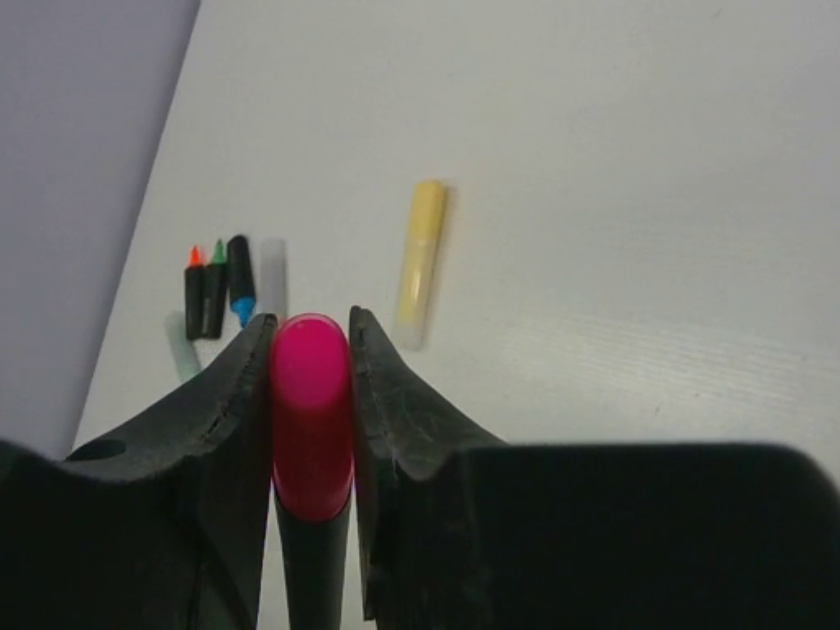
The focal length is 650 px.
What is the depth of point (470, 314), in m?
0.413
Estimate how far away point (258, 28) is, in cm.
71.8
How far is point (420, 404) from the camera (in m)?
0.089
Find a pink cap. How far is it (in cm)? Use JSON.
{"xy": [310, 391], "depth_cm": 12.0}
